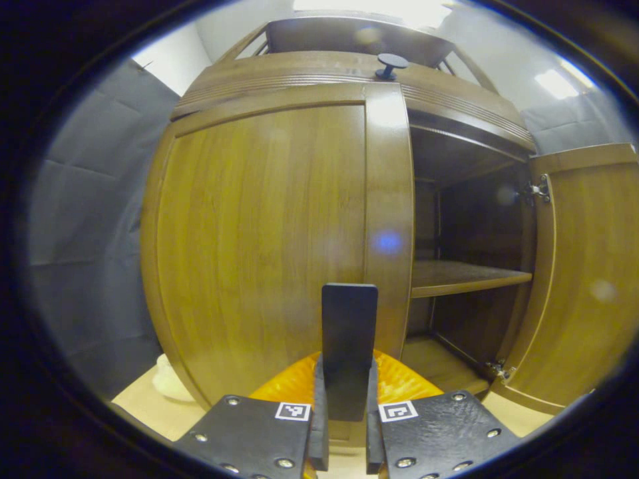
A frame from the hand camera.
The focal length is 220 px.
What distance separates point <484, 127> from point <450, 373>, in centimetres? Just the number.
60.9
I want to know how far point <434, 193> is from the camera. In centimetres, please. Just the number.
62.0
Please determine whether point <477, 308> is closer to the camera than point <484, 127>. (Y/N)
N
